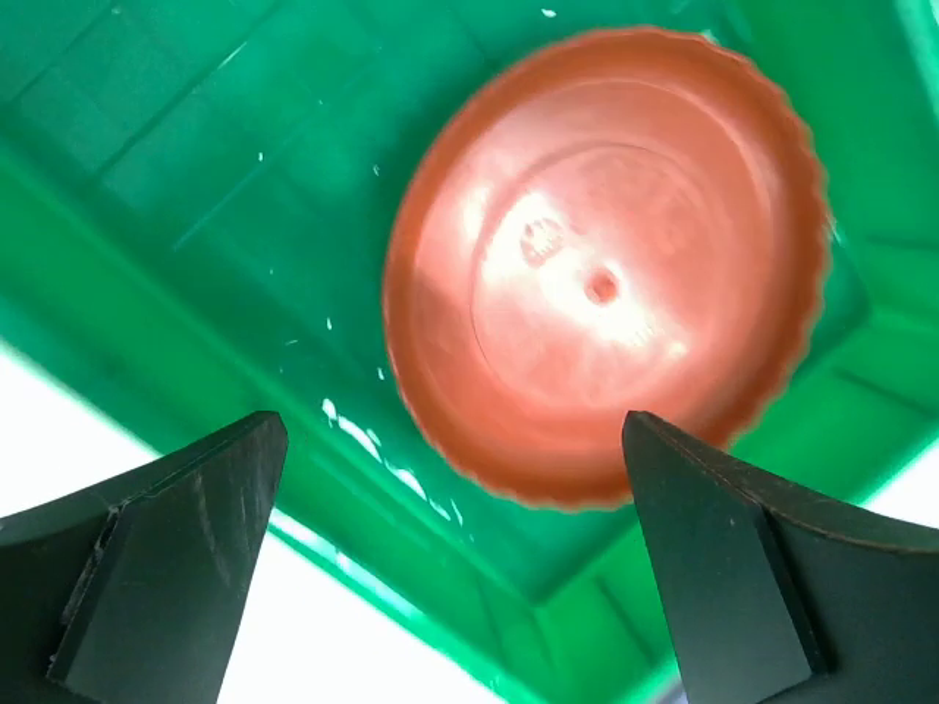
Query: Say someone nudges the green plastic bin @ x=210, y=157 straight toward the middle of the picture. Would it slide right or left?
Result: Right
Query: If you stood beside the camera facing the same way as the lens, which side is the green plastic bin @ x=210, y=157 on, right or left?
Result: Left
